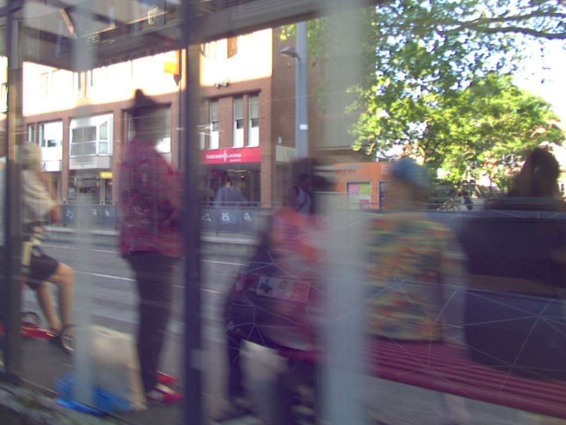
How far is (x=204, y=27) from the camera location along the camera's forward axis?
2142 mm

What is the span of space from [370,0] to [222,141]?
72 centimetres

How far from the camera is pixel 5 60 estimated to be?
2796mm

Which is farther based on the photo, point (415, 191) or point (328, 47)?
point (415, 191)

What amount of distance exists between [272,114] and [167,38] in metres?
23.5

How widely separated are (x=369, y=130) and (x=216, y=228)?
1386cm

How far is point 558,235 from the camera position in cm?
192

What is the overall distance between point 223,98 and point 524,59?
23.8 m

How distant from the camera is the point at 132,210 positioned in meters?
2.63

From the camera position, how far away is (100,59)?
2.53 m

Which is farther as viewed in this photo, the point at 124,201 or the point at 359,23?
the point at 124,201

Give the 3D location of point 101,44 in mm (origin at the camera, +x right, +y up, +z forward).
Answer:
(-886, 806, 2537)

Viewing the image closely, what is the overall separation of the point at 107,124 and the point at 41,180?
86cm

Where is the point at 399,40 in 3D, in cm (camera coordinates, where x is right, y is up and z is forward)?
(37, 54, 184)

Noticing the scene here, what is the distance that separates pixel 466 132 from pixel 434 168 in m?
30.7

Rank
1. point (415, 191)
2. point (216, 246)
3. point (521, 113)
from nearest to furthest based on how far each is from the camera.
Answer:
point (415, 191) < point (216, 246) < point (521, 113)

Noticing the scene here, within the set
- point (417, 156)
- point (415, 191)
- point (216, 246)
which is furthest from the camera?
point (216, 246)

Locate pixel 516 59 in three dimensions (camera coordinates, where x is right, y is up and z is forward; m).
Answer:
(8.31, 5.46, 21.52)

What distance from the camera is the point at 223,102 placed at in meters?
2.14

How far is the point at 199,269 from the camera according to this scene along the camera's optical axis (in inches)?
419

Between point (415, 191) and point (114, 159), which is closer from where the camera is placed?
point (415, 191)

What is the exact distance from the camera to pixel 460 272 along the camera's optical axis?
10166 millimetres

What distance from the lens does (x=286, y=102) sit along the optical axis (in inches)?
1044
